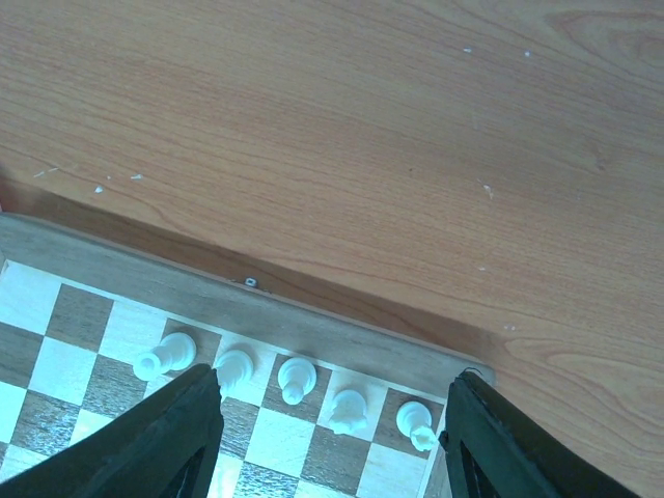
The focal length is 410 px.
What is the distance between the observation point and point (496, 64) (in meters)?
0.241

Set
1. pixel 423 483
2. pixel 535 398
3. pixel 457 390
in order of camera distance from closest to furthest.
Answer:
1. pixel 457 390
2. pixel 423 483
3. pixel 535 398

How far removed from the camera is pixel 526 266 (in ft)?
0.779

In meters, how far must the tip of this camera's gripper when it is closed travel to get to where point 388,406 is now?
0.130

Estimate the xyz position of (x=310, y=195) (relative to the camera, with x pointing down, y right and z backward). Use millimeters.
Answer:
(-31, -13, -241)

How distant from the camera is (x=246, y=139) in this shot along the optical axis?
243 millimetres

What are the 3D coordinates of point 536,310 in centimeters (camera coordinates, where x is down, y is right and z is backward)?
(3.7, 12.0, -23.7)

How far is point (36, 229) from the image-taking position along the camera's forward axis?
218 mm

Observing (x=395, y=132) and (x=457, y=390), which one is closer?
(x=457, y=390)

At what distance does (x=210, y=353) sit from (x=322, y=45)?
19.0 cm

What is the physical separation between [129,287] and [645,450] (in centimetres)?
30.6

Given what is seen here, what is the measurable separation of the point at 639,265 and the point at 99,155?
329mm

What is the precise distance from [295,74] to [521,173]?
147 millimetres

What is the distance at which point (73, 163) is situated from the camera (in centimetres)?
24.4

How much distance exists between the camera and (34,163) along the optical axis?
245 mm

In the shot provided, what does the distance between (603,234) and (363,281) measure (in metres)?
0.144

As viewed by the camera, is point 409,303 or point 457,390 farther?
point 409,303

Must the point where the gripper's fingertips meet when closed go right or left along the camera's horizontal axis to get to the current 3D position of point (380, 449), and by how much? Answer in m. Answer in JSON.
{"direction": "right", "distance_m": 0.024}

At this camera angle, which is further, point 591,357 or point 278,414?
point 591,357

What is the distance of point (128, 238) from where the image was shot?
242 mm

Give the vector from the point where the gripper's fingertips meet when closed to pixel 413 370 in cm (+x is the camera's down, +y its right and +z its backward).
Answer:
(3.0, 4.1, -11.7)

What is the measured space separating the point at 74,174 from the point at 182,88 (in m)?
0.084

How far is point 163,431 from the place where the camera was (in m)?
0.066

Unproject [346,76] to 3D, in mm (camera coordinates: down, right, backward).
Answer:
(-103, 8, -243)

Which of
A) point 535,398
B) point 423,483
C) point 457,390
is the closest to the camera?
point 457,390

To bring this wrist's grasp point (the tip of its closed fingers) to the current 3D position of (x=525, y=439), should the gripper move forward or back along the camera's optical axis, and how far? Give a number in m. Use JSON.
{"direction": "back", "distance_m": 0.033}

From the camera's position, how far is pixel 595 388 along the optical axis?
0.235 metres
